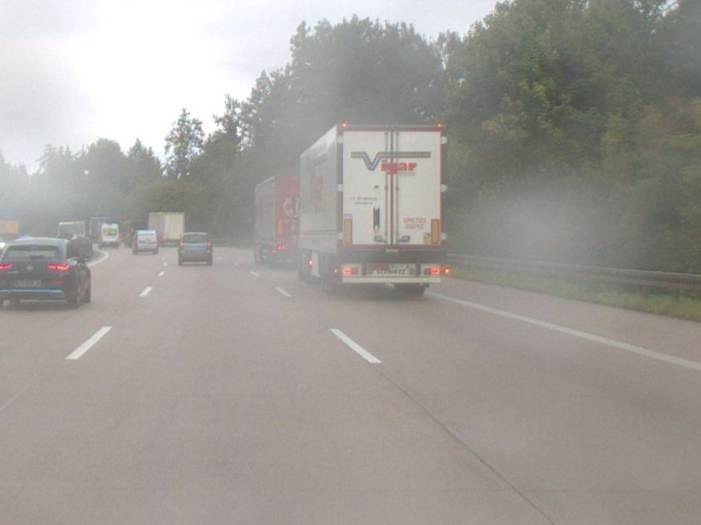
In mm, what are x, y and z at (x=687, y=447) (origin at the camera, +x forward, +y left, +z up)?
(10446, -2474, -1302)

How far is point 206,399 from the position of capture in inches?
505

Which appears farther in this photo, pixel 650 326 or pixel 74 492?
pixel 650 326

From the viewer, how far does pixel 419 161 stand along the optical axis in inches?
1252

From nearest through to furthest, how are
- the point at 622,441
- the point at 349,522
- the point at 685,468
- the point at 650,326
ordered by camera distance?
the point at 349,522 → the point at 685,468 → the point at 622,441 → the point at 650,326

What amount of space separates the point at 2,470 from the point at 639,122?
37395 mm

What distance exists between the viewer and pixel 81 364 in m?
16.2

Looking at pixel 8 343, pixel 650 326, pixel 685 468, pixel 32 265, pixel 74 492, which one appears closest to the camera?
pixel 74 492

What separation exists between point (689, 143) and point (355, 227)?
12.0 m

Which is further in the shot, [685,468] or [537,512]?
[685,468]

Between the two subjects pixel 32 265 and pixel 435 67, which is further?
pixel 435 67

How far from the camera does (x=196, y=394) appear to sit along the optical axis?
13.3m

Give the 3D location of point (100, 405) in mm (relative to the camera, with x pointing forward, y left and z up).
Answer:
(12221, 2229, -1226)

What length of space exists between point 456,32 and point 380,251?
504cm

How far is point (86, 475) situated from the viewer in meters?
8.74

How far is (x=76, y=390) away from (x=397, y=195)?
1886cm

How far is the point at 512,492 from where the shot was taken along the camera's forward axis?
846 cm

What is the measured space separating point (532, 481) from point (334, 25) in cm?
2357

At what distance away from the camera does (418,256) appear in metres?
31.8

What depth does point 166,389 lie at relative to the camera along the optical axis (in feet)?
44.9

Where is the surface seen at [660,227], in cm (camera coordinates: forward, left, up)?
(3939, -864, 95)

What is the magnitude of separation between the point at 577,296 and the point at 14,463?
23.5 meters

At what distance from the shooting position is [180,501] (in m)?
7.93
